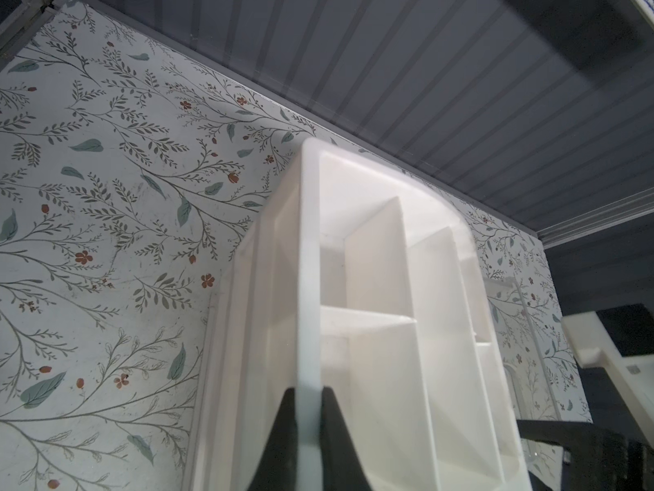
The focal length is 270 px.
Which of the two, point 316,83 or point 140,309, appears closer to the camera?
point 140,309

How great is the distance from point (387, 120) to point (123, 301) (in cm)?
54.0

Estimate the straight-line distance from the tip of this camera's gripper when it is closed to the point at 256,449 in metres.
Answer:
0.05

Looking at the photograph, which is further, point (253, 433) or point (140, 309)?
point (140, 309)

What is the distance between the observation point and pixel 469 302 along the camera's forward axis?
21.7 centimetres

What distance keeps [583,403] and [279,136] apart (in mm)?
826

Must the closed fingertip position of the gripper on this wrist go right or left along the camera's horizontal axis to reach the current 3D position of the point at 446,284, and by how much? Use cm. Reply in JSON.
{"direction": "right", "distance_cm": 9.6}

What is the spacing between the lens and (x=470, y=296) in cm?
21.9

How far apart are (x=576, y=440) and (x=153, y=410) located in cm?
33.7

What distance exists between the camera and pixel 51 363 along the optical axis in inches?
9.38

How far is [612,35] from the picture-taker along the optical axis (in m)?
0.43

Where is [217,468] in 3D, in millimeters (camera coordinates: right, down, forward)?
(-70, 133, 170)

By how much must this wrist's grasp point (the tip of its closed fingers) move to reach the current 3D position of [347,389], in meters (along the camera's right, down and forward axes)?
(0.022, 0.049, 0.111)

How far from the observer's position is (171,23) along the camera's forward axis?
0.44 metres

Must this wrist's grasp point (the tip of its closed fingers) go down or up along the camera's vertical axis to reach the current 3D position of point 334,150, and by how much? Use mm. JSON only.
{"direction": "up", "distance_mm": 103}

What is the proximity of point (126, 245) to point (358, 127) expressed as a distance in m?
0.48

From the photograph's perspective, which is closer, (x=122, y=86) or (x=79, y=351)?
(x=79, y=351)

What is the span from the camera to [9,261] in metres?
0.25

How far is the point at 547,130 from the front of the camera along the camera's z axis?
1.872ft

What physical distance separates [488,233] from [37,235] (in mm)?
817

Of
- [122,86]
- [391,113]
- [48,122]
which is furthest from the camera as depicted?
[391,113]

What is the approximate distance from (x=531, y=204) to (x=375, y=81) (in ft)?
1.80

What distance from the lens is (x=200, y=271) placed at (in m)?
0.33

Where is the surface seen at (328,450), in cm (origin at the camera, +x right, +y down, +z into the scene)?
(0.0, 4.8, 6.9)

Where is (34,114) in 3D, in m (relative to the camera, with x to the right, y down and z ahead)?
(-0.347, -0.145, 0.298)

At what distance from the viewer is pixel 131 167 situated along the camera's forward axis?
333 millimetres

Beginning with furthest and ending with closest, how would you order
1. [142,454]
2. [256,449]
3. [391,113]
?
[391,113]
[142,454]
[256,449]
